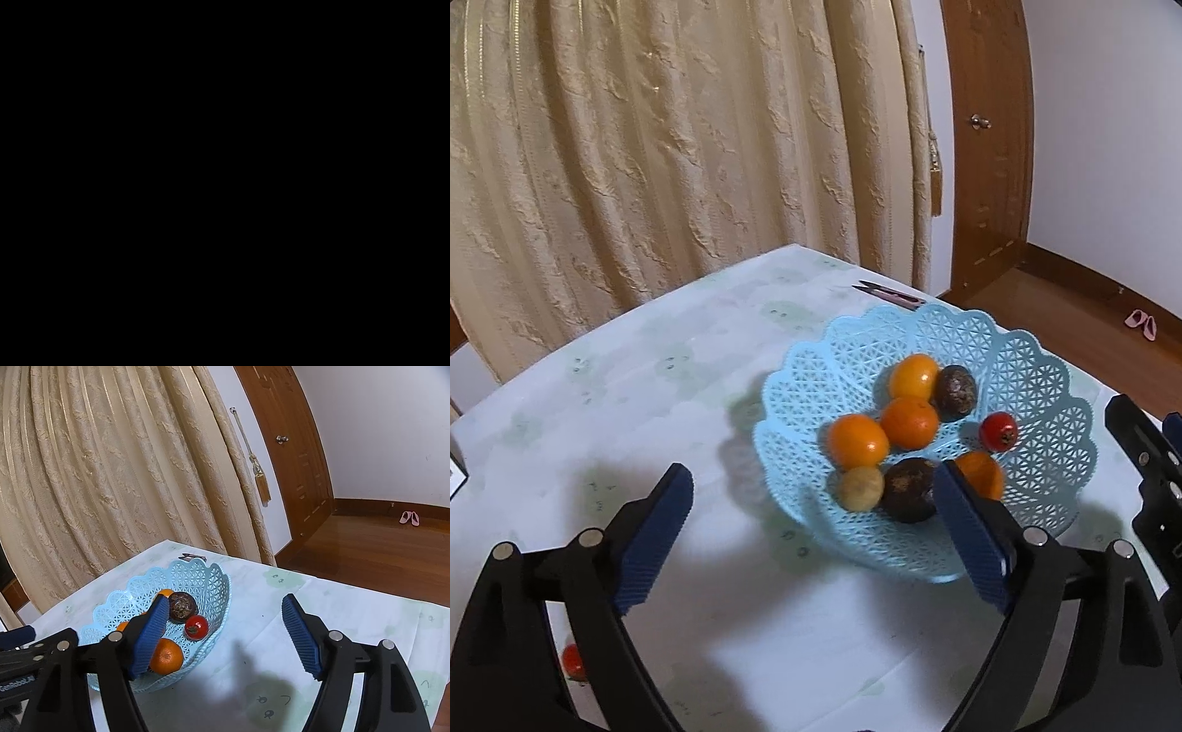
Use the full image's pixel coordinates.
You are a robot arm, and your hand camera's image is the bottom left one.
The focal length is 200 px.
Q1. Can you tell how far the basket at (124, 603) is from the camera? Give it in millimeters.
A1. Somewhere near 268 mm.

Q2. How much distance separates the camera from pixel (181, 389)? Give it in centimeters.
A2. Depth: 68.4 cm.

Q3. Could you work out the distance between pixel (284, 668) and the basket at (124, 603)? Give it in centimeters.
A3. It's about 24.4 cm.

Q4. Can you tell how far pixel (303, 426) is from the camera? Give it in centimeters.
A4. Around 153.0 cm.

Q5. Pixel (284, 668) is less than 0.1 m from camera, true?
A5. Nope

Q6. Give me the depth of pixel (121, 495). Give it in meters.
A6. Pixel (121, 495) sits about 0.715 m away.

